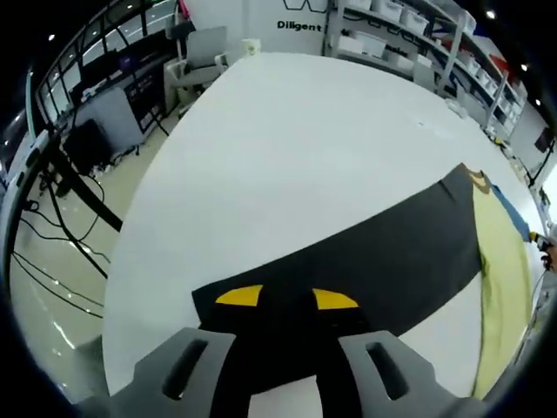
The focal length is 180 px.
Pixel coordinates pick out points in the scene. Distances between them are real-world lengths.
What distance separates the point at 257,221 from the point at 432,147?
0.350m

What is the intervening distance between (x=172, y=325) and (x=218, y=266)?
0.065 m

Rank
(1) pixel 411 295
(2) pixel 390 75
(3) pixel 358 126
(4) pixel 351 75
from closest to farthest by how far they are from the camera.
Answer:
(1) pixel 411 295
(3) pixel 358 126
(4) pixel 351 75
(2) pixel 390 75

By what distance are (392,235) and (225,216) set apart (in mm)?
157

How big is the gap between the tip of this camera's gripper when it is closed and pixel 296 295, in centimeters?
1.8

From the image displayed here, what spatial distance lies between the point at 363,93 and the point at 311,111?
0.210 meters

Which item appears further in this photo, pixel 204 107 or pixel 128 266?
pixel 204 107

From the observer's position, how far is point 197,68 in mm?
1428

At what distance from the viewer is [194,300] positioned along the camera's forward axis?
0.379ft

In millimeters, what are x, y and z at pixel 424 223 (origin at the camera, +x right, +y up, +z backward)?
(159, -17, -161)

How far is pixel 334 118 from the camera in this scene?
0.853 feet

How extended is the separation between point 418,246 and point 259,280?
155 mm

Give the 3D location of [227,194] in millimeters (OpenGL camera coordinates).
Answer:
(-52, 13, -173)

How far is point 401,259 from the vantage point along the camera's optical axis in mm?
138

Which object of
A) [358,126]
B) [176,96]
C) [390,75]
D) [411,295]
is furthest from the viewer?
[176,96]

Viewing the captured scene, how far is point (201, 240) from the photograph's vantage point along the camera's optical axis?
146 millimetres

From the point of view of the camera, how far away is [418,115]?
337 millimetres

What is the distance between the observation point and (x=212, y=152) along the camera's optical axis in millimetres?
205

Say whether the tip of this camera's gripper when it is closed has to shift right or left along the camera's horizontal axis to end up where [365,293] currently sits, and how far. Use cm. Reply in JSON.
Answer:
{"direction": "right", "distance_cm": 6.7}

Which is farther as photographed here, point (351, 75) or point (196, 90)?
point (196, 90)

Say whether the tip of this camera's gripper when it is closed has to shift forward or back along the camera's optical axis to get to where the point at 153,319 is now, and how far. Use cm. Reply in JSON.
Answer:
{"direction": "back", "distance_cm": 2.0}

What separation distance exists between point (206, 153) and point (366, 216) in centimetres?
19.2

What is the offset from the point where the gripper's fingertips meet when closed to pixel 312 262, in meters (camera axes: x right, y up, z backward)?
(0.026, 0.009, -0.013)

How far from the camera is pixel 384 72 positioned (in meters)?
0.615

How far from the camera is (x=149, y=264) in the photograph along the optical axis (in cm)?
12.9

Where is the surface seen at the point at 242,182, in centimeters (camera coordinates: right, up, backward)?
(-3.9, 2.6, -18.1)

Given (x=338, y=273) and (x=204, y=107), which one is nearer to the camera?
(x=338, y=273)
